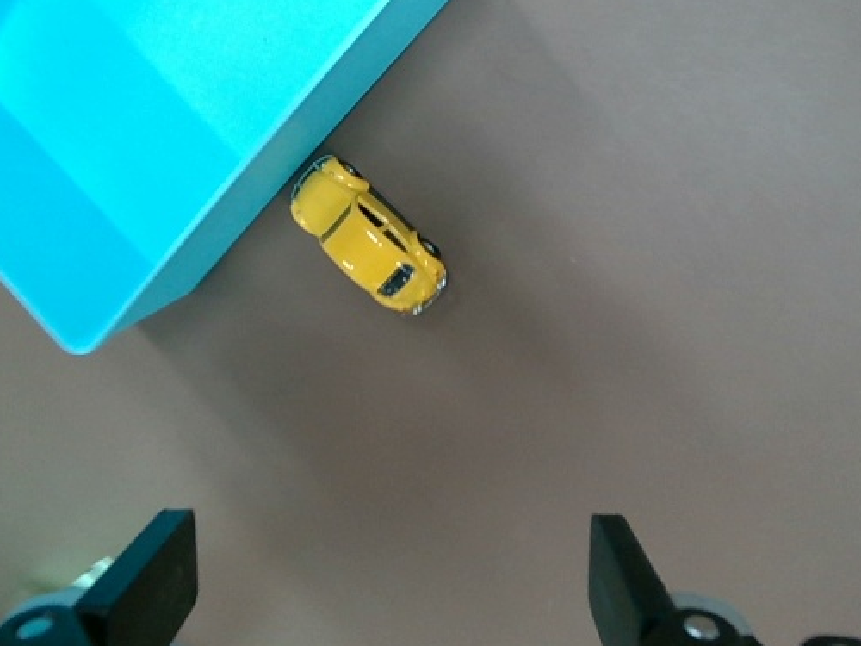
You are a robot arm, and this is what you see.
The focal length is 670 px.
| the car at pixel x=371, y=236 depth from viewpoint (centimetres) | 39 |
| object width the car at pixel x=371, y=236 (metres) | 0.05 |
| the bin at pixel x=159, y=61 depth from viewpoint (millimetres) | 438 |
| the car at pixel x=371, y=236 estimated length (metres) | 0.11 |
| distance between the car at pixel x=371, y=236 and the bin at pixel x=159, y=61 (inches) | 8 |
